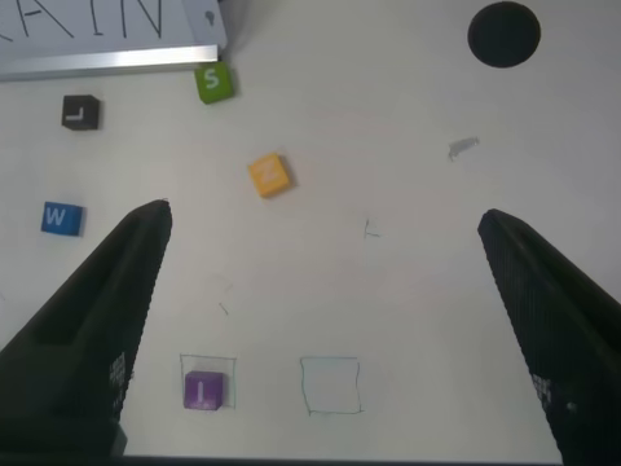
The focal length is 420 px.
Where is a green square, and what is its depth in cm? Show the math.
Position in the image: (212, 77)
Endpoints: (210, 65), (218, 100)
Span in the image = sqrt((218 - 210)^2 + (100 - 65)^2) = 36 px
Real span ≈ 3.2 cm
Distance from the camera = focal length * real span / span in the image = 420 * 3.2 / 36 = 37.3 cm
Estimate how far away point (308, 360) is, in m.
0.366
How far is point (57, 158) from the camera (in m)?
0.415
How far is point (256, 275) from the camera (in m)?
0.378
